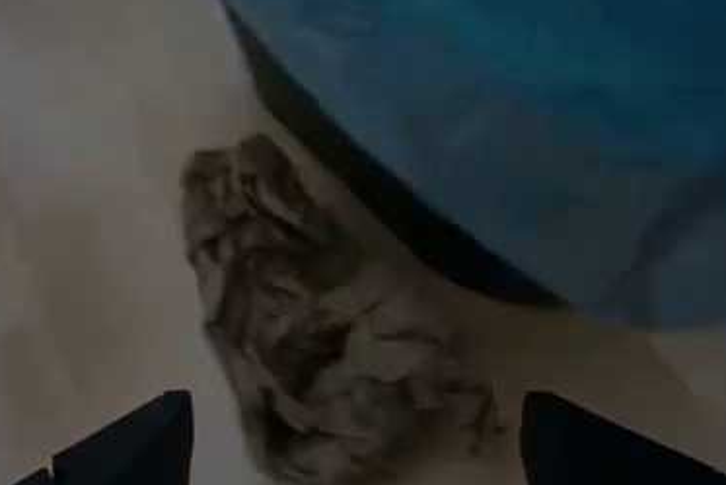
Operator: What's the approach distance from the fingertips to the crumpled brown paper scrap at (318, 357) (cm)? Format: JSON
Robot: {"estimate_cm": 3}
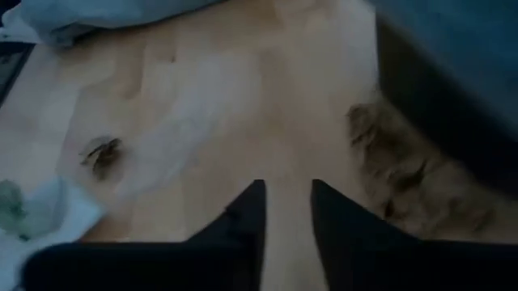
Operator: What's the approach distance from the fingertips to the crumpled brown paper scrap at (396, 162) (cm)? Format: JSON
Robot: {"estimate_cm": 6}
